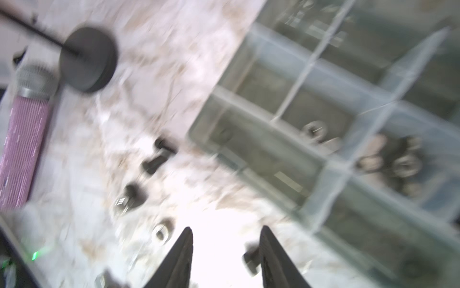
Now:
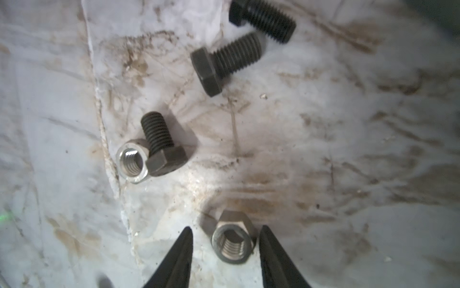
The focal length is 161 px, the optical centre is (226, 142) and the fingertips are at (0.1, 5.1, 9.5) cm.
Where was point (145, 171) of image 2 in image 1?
[127, 207]
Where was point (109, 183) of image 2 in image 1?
[110, 217]
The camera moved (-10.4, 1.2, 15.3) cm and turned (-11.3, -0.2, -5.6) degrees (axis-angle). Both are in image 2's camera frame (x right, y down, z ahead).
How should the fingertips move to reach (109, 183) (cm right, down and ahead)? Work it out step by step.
In image 1: (110, 217)
Lens distortion: small, but non-square pixels can throw off triangulation
Depth ≈ 12.0 cm
Right of the camera ≈ -8.7 cm
Down from the camera ≈ 2.8 cm
From the fingertips = (right, down, depth) - fingertips = (-8.7, 2.8, 12.0) - (0.1, 5.1, 9.5) = (-8.8, -2.3, 2.5) cm
Between the fingers? no
